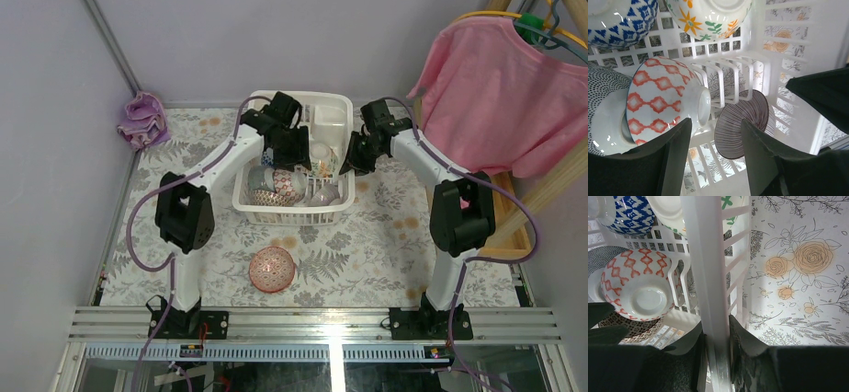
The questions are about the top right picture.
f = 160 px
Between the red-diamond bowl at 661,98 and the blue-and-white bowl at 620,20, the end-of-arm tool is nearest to the red-diamond bowl.
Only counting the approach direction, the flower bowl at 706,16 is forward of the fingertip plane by 10 centimeters.
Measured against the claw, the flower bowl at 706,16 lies left.
